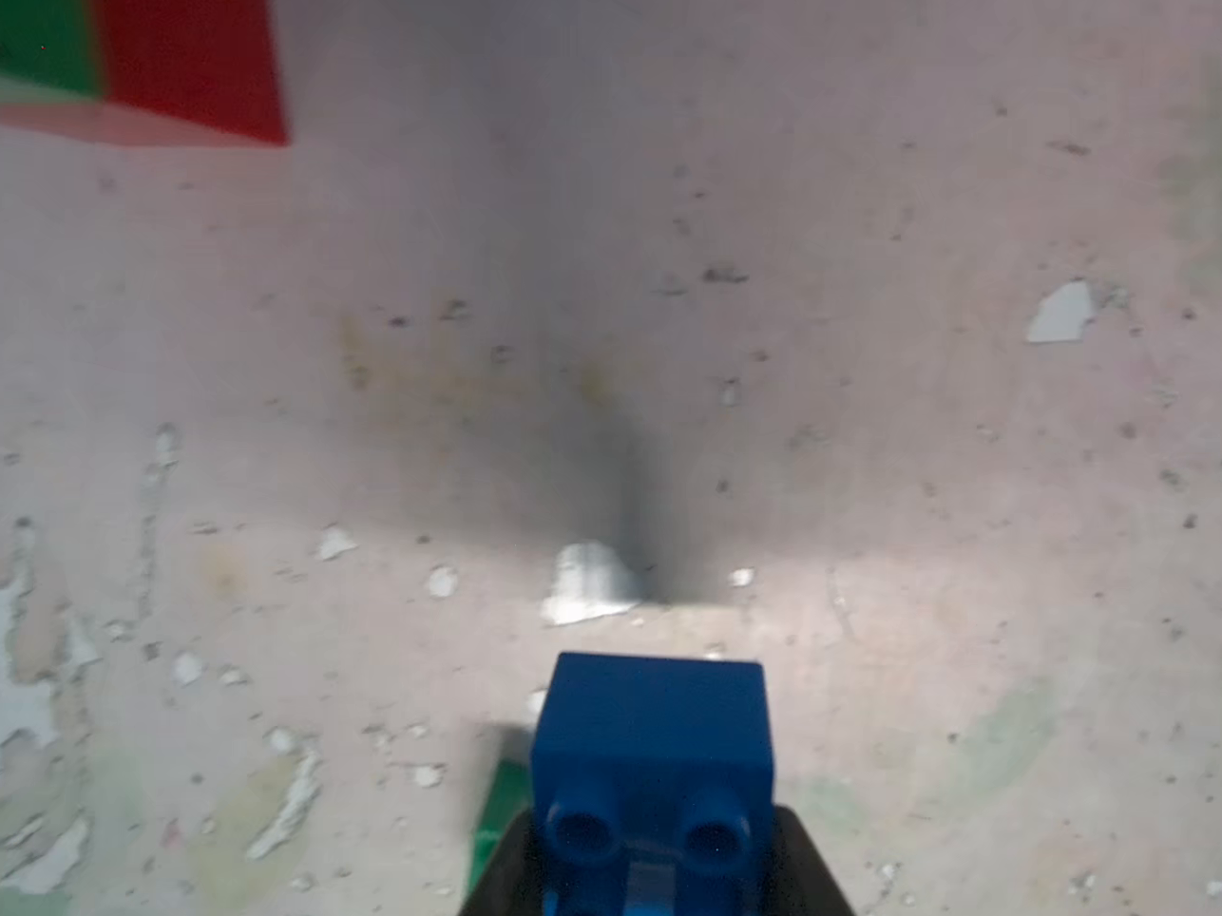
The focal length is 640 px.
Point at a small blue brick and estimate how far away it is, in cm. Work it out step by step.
Position in the image: (650, 740)
Edge pixels: (533, 801), (771, 815)
Size in the image = √((771 − 533)² + (815 − 801)²) = 238 px
Actual size ≈ 3.1 cm
Distance = focal length × actual size ÷ size in the image = 640 × 3.1 ÷ 238 = 8.3 cm
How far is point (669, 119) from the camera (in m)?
0.10
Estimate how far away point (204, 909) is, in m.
0.16
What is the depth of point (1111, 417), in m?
0.12
